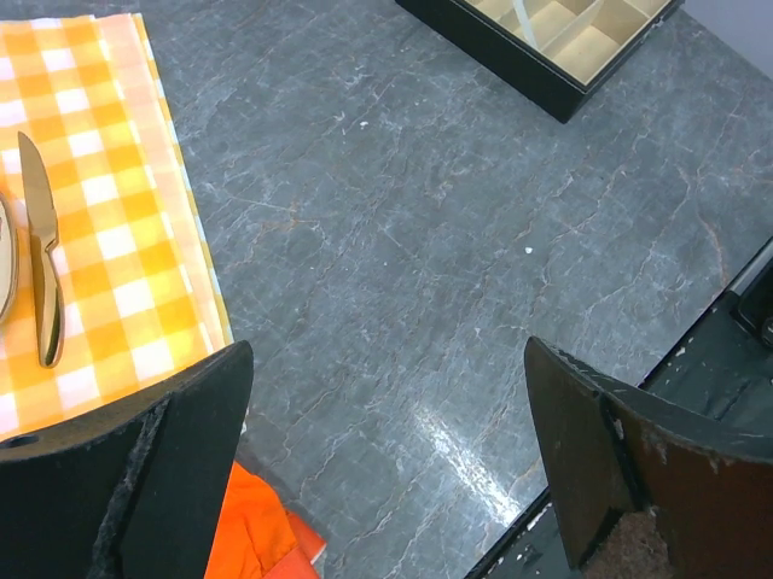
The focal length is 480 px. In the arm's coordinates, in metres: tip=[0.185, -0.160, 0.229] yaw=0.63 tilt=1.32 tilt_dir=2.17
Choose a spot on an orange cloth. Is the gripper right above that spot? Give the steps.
Orange cloth: pixel (256, 543)
Spot straight below the gripper: (349, 442)
Error right in the picture ≈ -0.054 m
Error up in the picture ≈ -0.064 m
Picture right, in the arm's axes = (cos(yaw), sin(yaw)) = (cos(0.63), sin(0.63)) = (0.808, 0.589)
Picture up, in the arm's axes = (-sin(yaw), cos(yaw)) = (-0.589, 0.808)
Move = error right × picture right + error up × picture up = -0.054 × (0.808, 0.589) + (-0.064) × (-0.589, 0.808) = (-0.006, -0.084) m
Goal = tip + move = (0.185, -0.160) + (-0.006, -0.084) = (0.179, -0.244) m
Length of the move = √((-0.006)² + (-0.084)²) = 0.084 m
Lined up (within 0.02 m)? 0.084 ≥ 0.02, so no
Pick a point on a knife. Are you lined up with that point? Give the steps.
Knife: pixel (41, 214)
Spot straight below the gripper: (349, 442)
Error right in the picture ≈ -0.252 m
Error up in the picture ≈ 0.168 m
Picture right, in the arm's axes = (cos(yaw), sin(yaw)) = (cos(0.63), sin(0.63)) = (0.808, 0.589)
Picture up, in the arm's axes = (-sin(yaw), cos(yaw)) = (-0.589, 0.808)
Move = error right × picture right + error up × picture up = -0.252 × (0.808, 0.589) + 0.168 × (-0.589, 0.808) = (-0.303, -0.013) m
Goal = tip + move = (0.185, -0.160) + (-0.303, -0.013) = (-0.118, -0.173) m
Length of the move = √((-0.303)² + (-0.013)²) = 0.303 m
Lined up (within 0.02 m)? 0.303 ≥ 0.02, so no
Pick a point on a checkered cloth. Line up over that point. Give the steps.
Checkered cloth: pixel (135, 331)
Spot straight below the gripper: (349, 442)
Error right in the picture ≈ -0.162 m
Error up in the picture ≈ 0.075 m
Picture right, in the arm's axes = (cos(yaw), sin(yaw)) = (cos(0.63), sin(0.63)) = (0.808, 0.589)
Picture up, in the arm's axes = (-sin(yaw), cos(yaw)) = (-0.589, 0.808)
Move = error right × picture right + error up × picture up = -0.162 × (0.808, 0.589) + 0.075 × (-0.589, 0.808) = (-0.175, -0.035) m
Goal = tip + move = (0.185, -0.160) + (-0.175, -0.035) = (0.010, -0.195) m
Length of the move = √((-0.175)² + (-0.035)²) = 0.178 m
Lined up before moving (within 0.02 m)? 0.178 ≥ 0.02, so no
